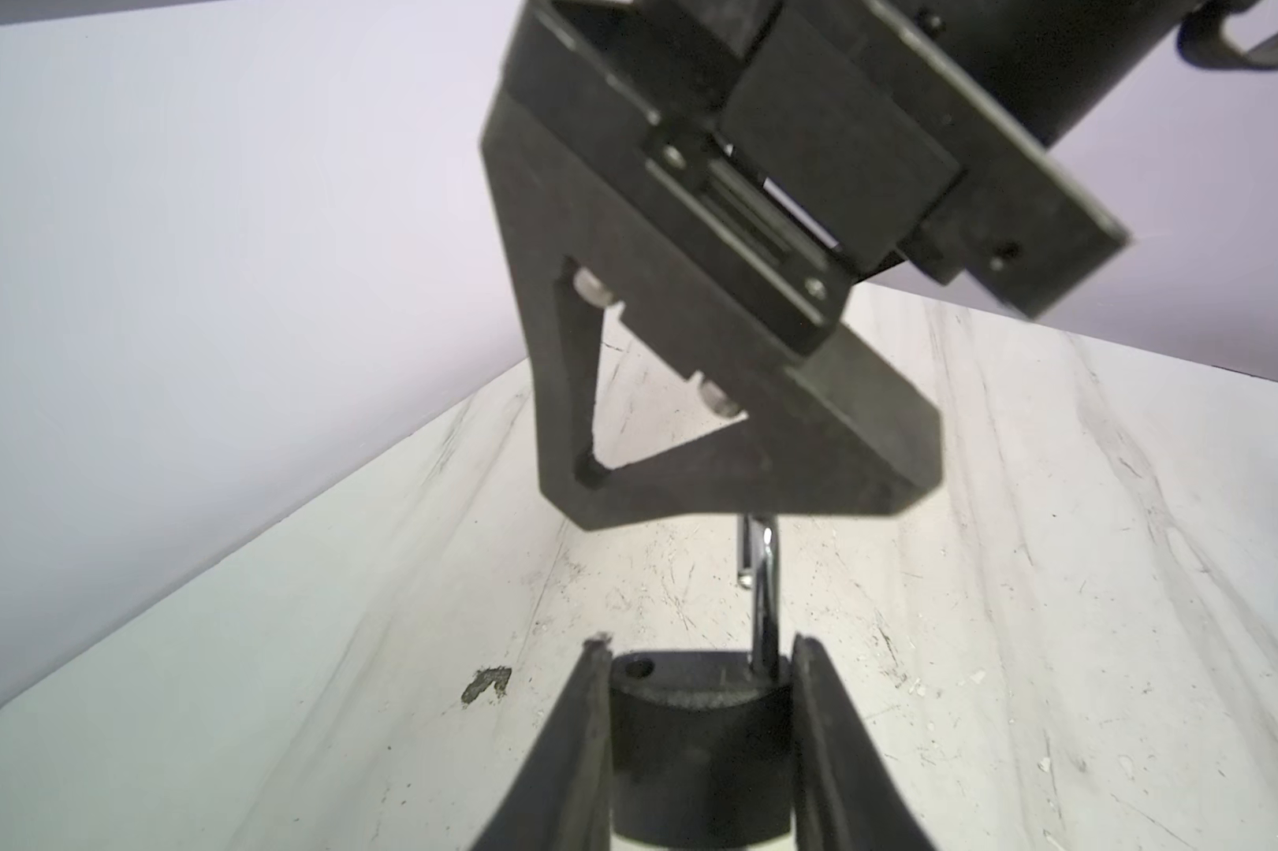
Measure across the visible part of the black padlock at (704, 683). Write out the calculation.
True size: about 2.8 cm
Opposite edges: (609, 686), (791, 682)
Size in pixels = sqrt((791 - 609)^2 + (686 - 682)^2) = 182 px
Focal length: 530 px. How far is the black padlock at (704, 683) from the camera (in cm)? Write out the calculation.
Distance from the camera = focal length * true size / size in pixels = 530 * 2.8 / 182 = 8.2 cm
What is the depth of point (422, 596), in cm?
40.1
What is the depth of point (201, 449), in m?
0.439
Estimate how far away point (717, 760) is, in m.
0.078
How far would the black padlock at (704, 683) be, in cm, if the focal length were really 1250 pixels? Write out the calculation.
Distance from the camera = focal length * true size / size in pixels = 1250 * 2.8 / 182 = 19.2 cm
